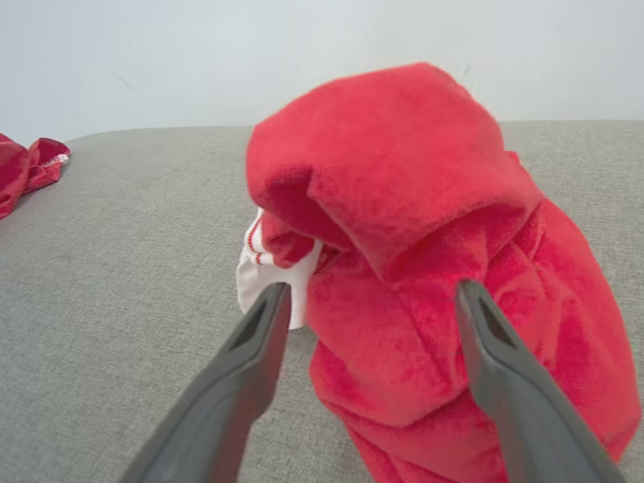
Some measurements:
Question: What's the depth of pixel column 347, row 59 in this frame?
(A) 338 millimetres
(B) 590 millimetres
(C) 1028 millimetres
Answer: B

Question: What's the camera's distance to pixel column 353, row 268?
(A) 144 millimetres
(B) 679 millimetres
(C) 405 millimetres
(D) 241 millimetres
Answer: A

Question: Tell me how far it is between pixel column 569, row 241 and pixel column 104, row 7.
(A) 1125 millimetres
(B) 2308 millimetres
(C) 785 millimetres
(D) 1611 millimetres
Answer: C

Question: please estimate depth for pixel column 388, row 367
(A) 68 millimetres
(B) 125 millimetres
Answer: B

